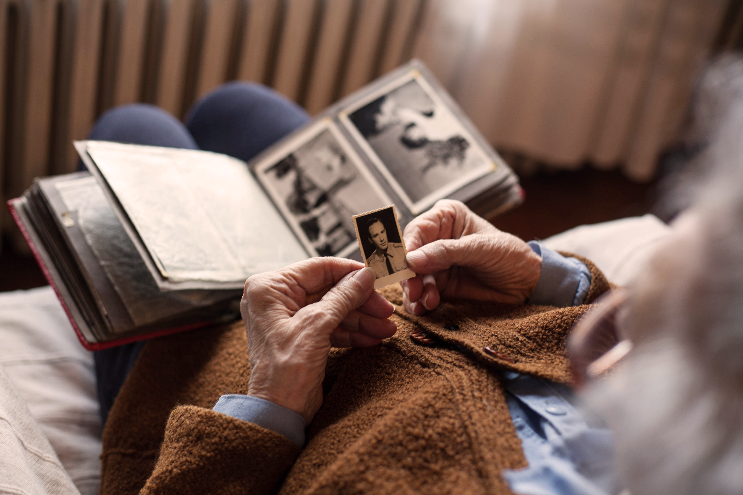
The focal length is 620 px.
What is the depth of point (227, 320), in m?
0.654
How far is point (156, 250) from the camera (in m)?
0.588
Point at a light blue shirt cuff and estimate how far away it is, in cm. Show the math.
Location: (264, 416)
Edges: (219, 398), (304, 430)
Size in pixels = sqrt((304 - 219)^2 + (430 - 398)^2) = 91 px
True size: about 7.2 cm
Distance = focal length * true size / size in pixels = 620 * 7.2 / 91 = 49.1 cm
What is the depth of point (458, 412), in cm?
46.5
